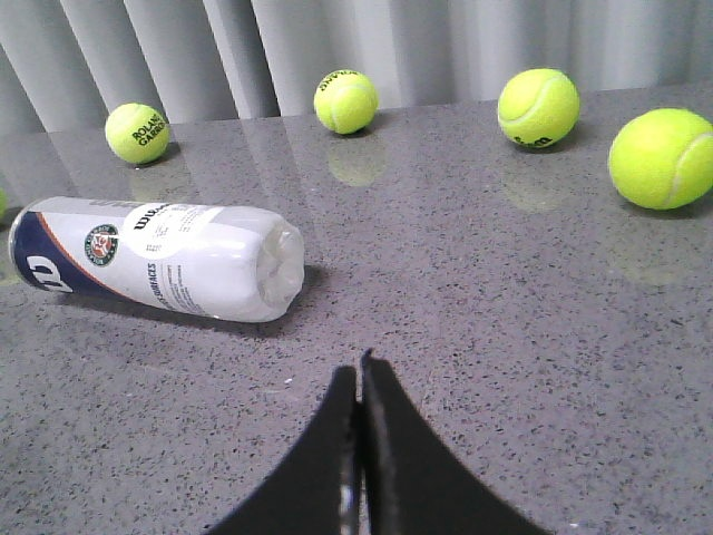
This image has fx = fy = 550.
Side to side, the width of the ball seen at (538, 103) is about 6.7 centimetres.
